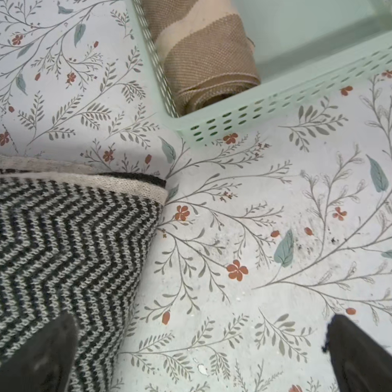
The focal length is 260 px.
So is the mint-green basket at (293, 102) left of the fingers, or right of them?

right

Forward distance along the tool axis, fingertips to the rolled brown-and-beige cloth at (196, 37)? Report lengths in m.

0.196

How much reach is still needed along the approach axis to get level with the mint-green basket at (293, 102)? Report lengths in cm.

19.8

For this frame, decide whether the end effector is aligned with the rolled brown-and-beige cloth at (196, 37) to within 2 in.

No

